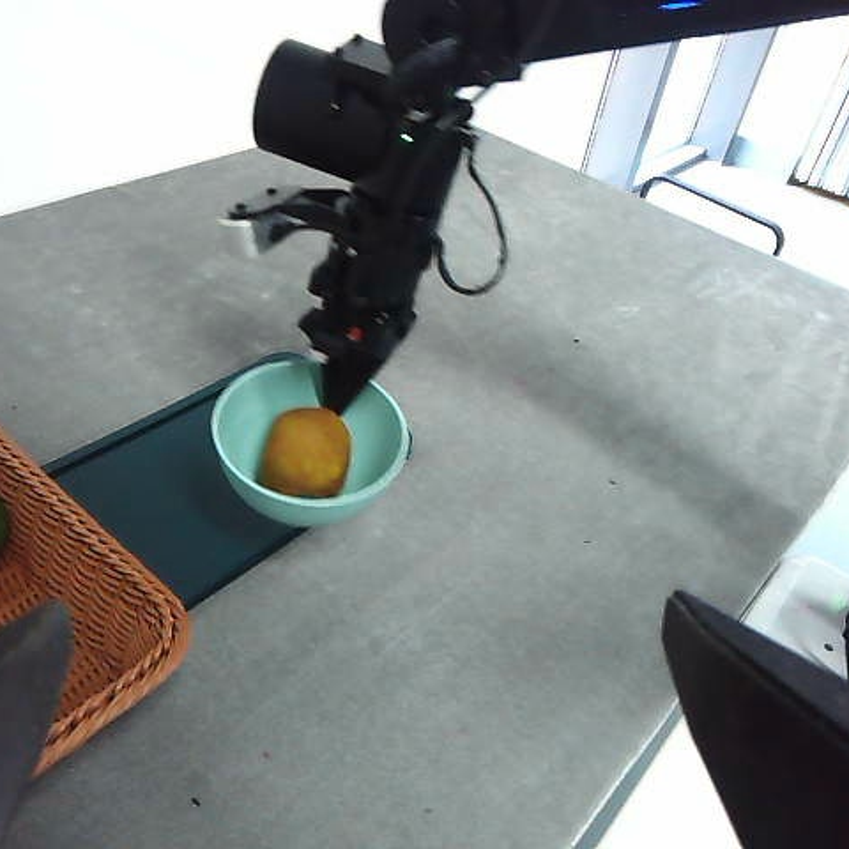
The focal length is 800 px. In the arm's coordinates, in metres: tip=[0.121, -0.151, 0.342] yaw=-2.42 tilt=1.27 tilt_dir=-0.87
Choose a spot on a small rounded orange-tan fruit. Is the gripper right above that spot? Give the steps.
Small rounded orange-tan fruit: at (308, 443)
Going straight down, the gripper lands: below the picture
Error right in the picture ≈ -0.023 m
Error up in the picture ≈ 0.343 m
Picture right, in the arm's axes = (cos(yaw), sin(yaw)) = (cos(-2.42), sin(-2.42)) = (-0.751, -0.661)
Picture up, in the arm's axes = (-sin(yaw), cos(yaw)) = (0.661, -0.751)
Move = error right · picture right + error up · picture up = -0.023 · (-0.751, -0.661) + 0.343 · (0.661, -0.751) = (0.244, -0.242) m
Target = tip + move = (0.121, -0.151) + (0.244, -0.242) = (0.365, -0.393) m
Distance to move = √(0.244² + (-0.242)²) = 0.344 m
Lined up (within 0.02 m)? 0.344 ≥ 0.02, so no
